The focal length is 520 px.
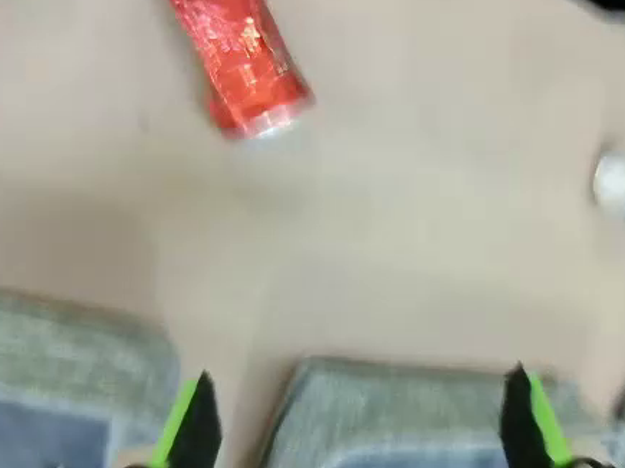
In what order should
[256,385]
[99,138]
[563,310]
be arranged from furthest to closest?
[563,310] > [256,385] > [99,138]

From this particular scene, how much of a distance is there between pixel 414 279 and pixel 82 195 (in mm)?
213

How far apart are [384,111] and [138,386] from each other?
0.208m

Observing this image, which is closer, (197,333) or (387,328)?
(197,333)

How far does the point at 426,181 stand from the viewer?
32.5 cm

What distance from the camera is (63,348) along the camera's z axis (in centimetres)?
24.8

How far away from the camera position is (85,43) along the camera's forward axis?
249 millimetres

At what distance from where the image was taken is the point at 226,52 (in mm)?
233

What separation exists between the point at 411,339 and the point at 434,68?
182 millimetres

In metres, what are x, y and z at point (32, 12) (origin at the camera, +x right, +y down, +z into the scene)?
(-0.151, -0.120, 0.236)

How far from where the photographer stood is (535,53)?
325mm

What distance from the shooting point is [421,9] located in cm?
29.6

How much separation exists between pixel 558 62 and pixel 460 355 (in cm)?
22.7

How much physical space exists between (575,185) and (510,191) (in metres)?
0.064

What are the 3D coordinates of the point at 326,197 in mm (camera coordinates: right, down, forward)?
(8, -22, 309)

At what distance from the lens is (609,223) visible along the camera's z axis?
38.1cm

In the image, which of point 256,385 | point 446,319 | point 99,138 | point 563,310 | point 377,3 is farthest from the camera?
point 563,310

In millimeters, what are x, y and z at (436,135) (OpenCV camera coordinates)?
(77, -62, 319)

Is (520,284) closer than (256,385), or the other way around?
(256,385)

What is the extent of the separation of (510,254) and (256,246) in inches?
7.25

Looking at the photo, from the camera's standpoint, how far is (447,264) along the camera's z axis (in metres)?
0.345

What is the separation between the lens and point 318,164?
0.993ft

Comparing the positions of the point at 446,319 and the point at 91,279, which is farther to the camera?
the point at 446,319
